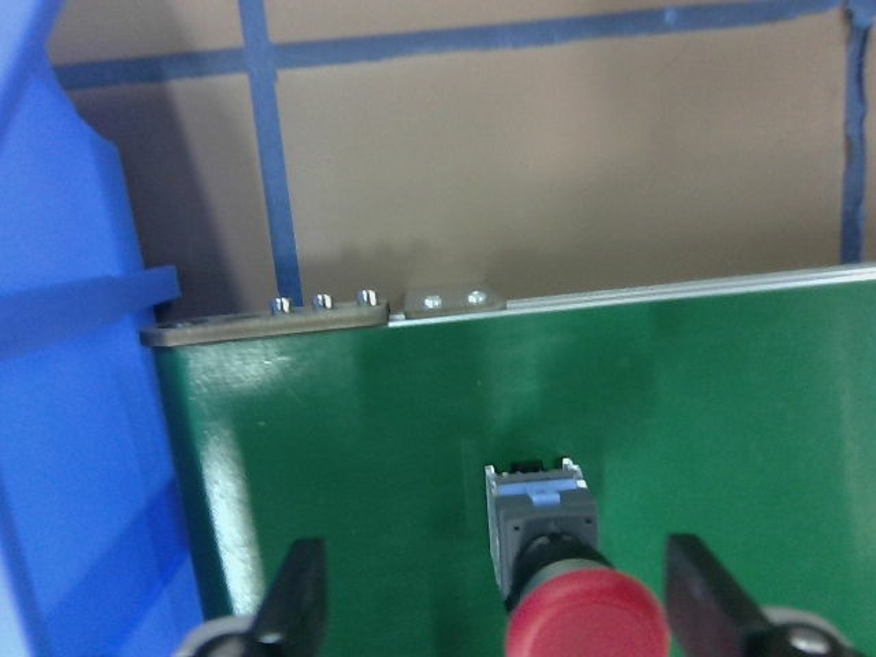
Prompt: How far is the red button beyond where the jaws currently end, along the gripper axis?
Response: 0.9 cm

Prompt: Gripper-to-red button alignment offset, please.
Response: Right 3.0 cm and down 2.0 cm

